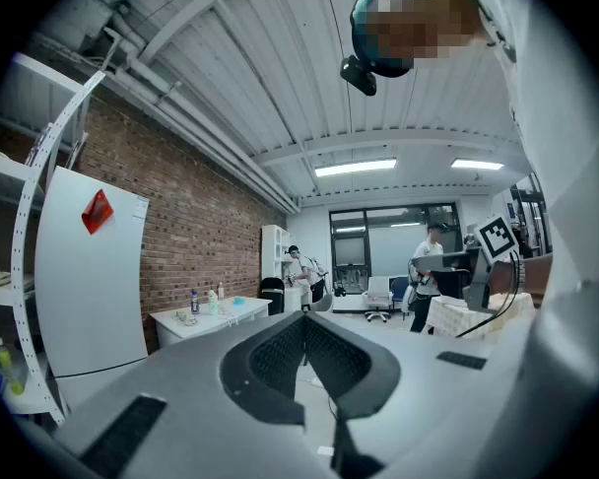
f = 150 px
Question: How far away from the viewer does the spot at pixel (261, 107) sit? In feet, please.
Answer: About 4.5 feet

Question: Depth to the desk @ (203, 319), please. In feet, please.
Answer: About 3.3 feet

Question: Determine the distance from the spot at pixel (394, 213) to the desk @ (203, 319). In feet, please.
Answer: About 14.2 feet

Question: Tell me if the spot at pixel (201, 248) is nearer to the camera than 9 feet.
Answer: Yes

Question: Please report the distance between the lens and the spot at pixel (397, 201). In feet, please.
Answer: About 11.0 feet

